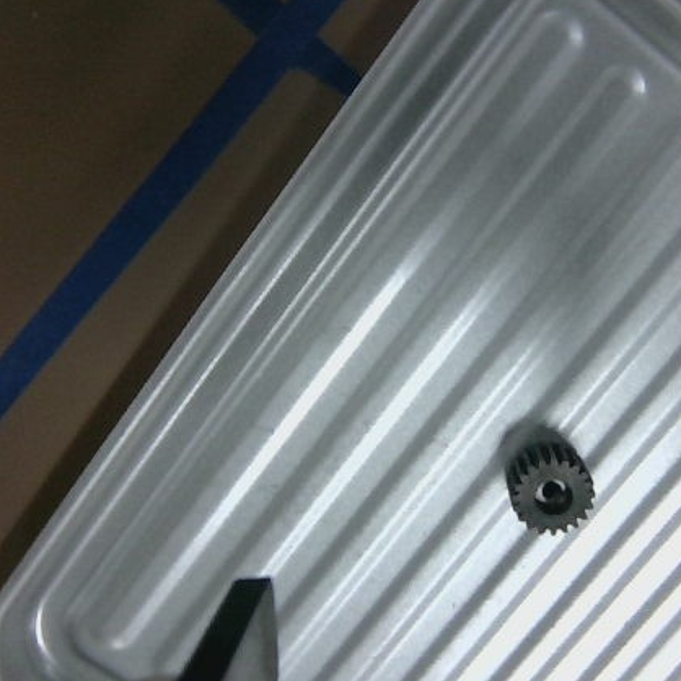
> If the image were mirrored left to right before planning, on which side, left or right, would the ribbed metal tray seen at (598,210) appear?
left
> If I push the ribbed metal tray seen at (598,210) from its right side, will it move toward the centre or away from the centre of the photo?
toward the centre
